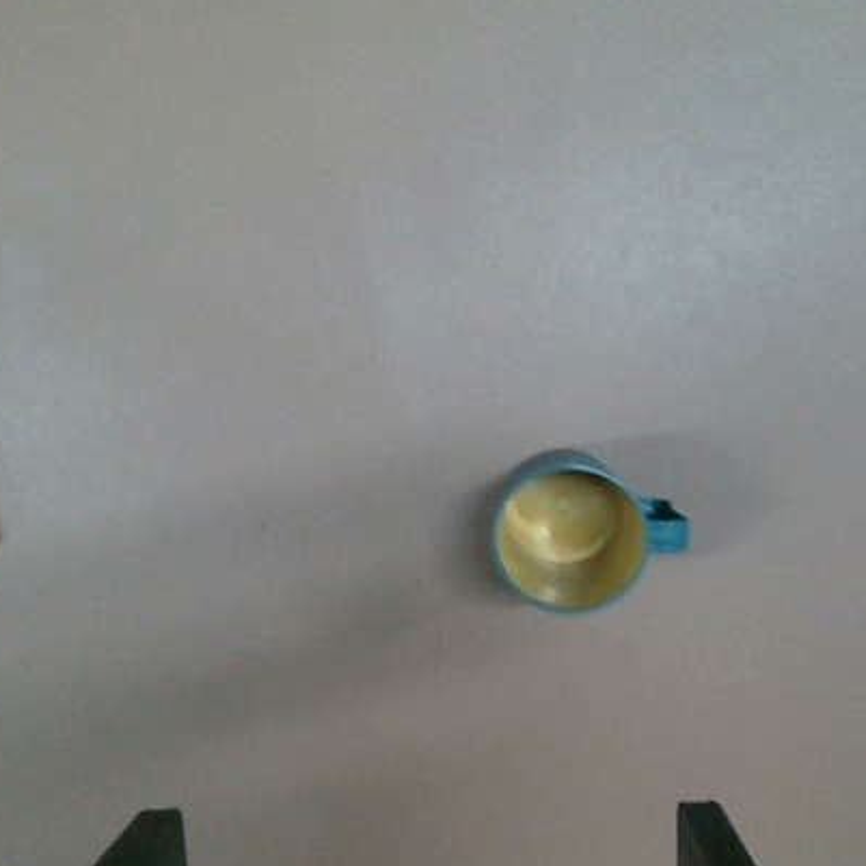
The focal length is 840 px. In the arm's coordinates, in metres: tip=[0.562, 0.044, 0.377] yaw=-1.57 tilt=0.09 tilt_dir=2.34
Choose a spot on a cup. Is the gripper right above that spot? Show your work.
Cup: pixel (575, 536)
Spot straight below the gripper: (506, 506)
Offset right in the picture ≈ 0.043 m
Offset up in the picture ≈ -0.024 m
Picture right, in the arm's axes = (cos(yaw), sin(yaw)) = (cos(-1.57), sin(-1.57)) = (0.001, -1.000)
Picture up, in the arm's axes = (-sin(yaw), cos(yaw)) = (1.000, 0.001)
Move = offset right × picture right + offset up × picture up = 0.043 × (0.001, -1.000) + (-0.024) × (1.000, 0.001) = (-0.024, -0.043) m
Target = tip + move = (0.562, 0.044) + (-0.024, -0.043) = (0.538, 0.001) m
Length of the move = √((-0.024)² + (-0.043)²) = 0.049 m
Lined up (within 0.02 m)? 0.049 ≥ 0.02, so no
